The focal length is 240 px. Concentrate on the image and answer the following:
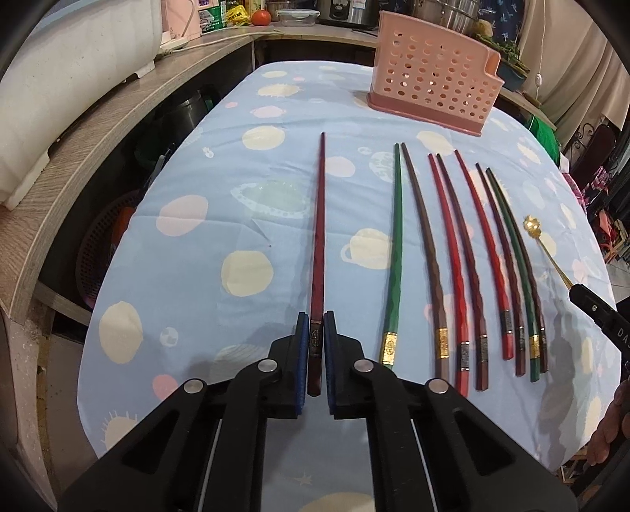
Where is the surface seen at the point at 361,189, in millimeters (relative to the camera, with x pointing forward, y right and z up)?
(201, 39, 57)

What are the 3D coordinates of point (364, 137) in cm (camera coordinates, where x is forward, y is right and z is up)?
(24.2, 5.4, 13.1)

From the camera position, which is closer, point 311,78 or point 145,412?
point 145,412

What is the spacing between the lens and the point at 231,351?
0.132m

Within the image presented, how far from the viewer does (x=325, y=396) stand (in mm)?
122

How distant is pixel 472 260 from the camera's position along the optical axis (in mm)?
168

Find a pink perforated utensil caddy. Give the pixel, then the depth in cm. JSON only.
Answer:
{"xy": [433, 75], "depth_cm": 22.1}

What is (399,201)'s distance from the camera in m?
0.195

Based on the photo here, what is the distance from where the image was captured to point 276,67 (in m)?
0.377

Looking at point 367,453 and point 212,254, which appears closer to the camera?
point 367,453

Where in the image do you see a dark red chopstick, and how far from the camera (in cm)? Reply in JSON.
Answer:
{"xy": [320, 236], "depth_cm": 17.3}

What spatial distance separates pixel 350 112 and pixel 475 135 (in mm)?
199

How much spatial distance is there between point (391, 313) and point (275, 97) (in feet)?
1.045

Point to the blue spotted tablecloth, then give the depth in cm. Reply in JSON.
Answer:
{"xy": [236, 196], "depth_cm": 19.1}

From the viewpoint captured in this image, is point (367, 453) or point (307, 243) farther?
point (307, 243)

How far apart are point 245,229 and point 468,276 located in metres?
0.178

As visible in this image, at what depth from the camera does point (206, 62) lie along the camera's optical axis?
259 mm

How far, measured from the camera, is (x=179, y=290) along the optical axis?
0.487 feet

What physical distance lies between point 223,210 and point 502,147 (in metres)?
0.415

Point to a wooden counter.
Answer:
(98,130)

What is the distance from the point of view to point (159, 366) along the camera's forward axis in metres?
0.121
